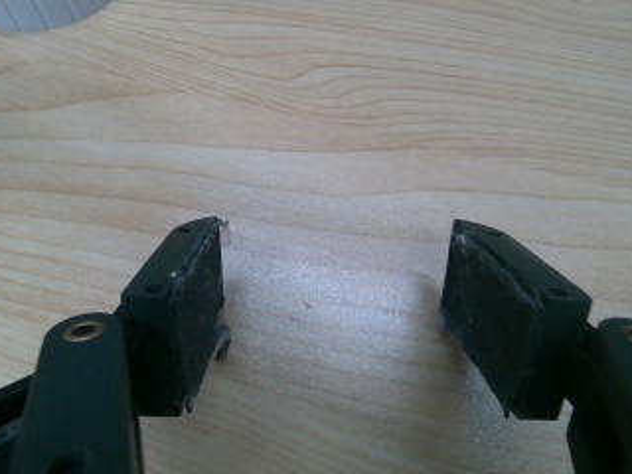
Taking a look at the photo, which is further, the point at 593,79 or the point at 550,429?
the point at 593,79

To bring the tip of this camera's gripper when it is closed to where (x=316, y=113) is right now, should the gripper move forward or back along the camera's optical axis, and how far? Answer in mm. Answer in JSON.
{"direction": "forward", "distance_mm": 27}

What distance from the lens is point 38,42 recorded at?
0.500 feet

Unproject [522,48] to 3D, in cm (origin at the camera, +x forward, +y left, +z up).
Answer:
(16.0, -7.6, 7.0)

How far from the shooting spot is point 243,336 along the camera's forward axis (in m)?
0.103

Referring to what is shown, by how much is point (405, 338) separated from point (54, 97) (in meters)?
0.135

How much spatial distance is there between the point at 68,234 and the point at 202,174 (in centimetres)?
4.0

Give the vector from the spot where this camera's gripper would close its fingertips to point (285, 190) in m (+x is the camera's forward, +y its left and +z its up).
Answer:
(0.012, 0.013, 0.020)

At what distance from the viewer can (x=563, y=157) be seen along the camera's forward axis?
135mm

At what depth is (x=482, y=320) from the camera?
0.080 m

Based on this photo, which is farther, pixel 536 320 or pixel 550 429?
pixel 550 429

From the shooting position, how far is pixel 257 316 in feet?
0.347

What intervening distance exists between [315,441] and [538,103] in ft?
0.420

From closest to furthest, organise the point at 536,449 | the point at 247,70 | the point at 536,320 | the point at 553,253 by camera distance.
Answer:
the point at 536,320 → the point at 536,449 → the point at 553,253 → the point at 247,70

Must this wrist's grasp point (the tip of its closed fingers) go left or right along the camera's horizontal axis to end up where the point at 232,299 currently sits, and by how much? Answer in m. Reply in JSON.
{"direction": "left", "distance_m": 0.026}

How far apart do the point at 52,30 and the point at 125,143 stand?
0.221 feet

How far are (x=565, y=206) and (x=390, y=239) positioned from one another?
0.176 feet

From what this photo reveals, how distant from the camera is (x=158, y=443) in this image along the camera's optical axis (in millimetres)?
91

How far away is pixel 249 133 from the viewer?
0.441 feet

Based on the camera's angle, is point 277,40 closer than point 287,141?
No

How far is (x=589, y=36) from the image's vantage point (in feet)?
0.543

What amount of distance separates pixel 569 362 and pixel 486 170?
0.248 feet

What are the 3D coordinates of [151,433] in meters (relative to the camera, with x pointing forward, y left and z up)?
(0.092, 0.036, -0.043)

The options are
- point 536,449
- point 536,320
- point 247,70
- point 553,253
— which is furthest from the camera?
point 247,70

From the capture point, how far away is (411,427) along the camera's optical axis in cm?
9.5

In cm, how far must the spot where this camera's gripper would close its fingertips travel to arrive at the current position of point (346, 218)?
1.5

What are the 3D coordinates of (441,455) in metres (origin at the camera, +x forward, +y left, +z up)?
(0.093, -0.027, -0.047)
